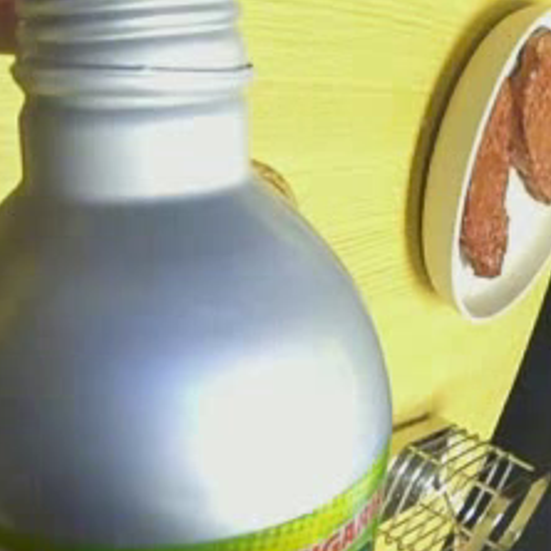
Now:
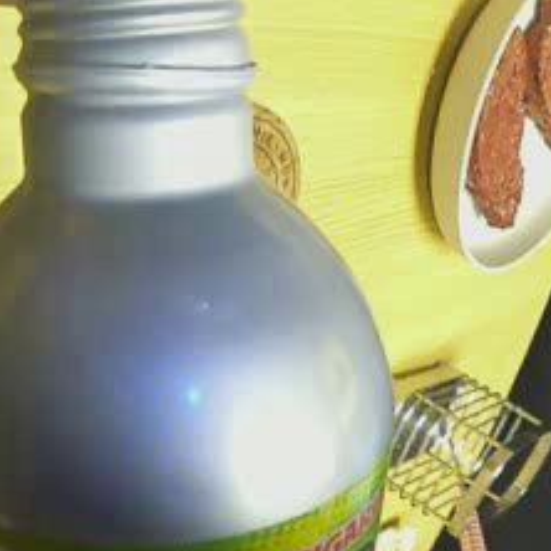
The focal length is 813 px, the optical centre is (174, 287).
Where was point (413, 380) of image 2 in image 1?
[406, 433]
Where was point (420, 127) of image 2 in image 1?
[412, 180]
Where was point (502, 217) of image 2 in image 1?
[489, 266]
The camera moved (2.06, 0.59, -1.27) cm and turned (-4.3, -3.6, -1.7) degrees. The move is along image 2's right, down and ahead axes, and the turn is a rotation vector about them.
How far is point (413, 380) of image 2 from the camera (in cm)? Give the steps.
Match in image 1: (406, 433)
Lens distortion: too large to triangulate
Estimated depth ≈ 47.9 cm
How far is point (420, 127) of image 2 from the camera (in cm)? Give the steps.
Match in image 1: (412, 180)
Lens distortion: too large to triangulate
Estimated depth ≈ 39.0 cm
